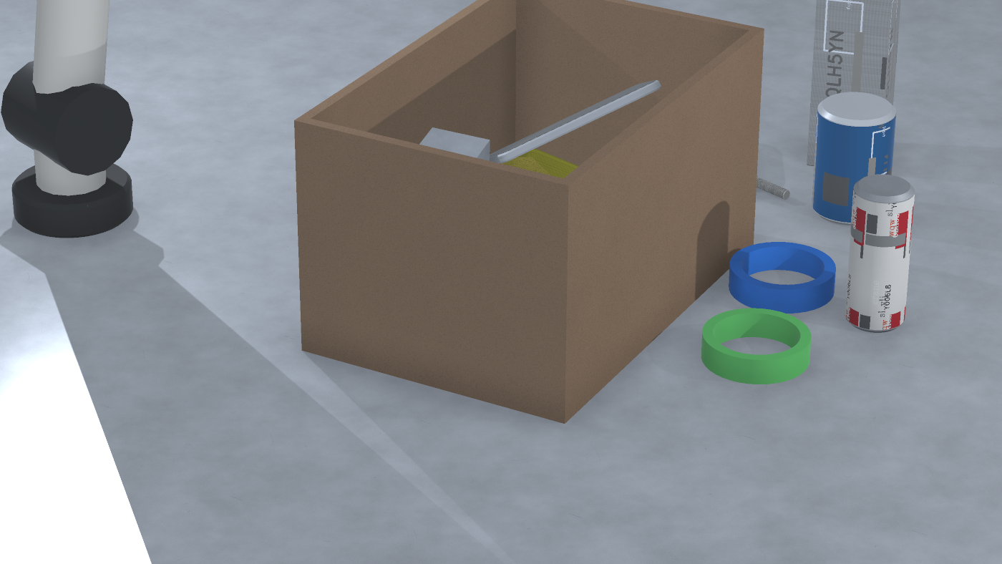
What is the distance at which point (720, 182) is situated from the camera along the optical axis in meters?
2.53

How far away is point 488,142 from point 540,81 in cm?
23.4

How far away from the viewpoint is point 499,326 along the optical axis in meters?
2.34

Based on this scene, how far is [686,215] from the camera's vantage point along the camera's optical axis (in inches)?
97.71

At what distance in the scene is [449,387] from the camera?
2394 mm

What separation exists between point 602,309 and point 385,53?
772mm

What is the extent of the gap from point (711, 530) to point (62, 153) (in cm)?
76.7

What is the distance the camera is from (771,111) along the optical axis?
9.588 feet

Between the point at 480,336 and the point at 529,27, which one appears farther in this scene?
the point at 529,27

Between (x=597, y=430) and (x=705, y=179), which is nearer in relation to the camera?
(x=597, y=430)

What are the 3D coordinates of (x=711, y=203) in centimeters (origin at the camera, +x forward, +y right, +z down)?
(252.8, 18.9, -7.0)

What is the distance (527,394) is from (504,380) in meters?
0.02

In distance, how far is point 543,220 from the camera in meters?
2.27

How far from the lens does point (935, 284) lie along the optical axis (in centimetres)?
257.6

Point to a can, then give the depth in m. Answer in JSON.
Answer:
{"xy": [849, 149], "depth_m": 2.644}

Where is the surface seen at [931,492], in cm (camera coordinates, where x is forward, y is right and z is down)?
(225.4, 34.5, 16.9)

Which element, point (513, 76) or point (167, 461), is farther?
point (513, 76)

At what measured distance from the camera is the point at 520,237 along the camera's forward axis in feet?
7.52
